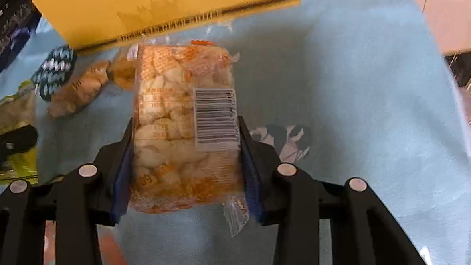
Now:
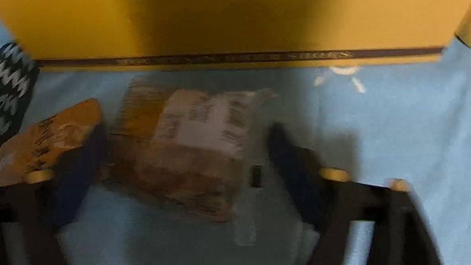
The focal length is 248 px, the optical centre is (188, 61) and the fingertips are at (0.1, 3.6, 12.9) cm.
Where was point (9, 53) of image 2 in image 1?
[56, 53]
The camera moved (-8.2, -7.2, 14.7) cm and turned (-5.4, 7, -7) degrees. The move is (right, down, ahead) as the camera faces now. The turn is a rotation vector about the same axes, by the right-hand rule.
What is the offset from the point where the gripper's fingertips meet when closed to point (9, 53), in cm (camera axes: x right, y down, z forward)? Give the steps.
Same point in image 1: (56, 53)
Lens distortion: large, but it mostly cancels out here
With the camera's turn undone = (56, 53) rotated by (5.4, -7, 7) degrees = (16, 8)
Disparity in y = 8 - 53 = -45 px
Pixels from centre = 8 - 61 = -53 px
Depth = (focal length · move down - pixels from centre · move ahead) / disparity = (248 · (-7.2) - (-53) · 14.7) / (-45) = (-1785.6 - (-779.1)) / (-45) = -1006.5 / (-45) = 22.4 cm
Right of the camera ≈ -20.1 cm
Down from the camera ≈ -0.8 cm
From the fingertips = (right, down, depth) - fingertips = (-20.1, -0.8, 22.4) - (0.1, 3.6, 12.9) = (-20.2, -4.4, 9.5) cm
Between the fingers? no
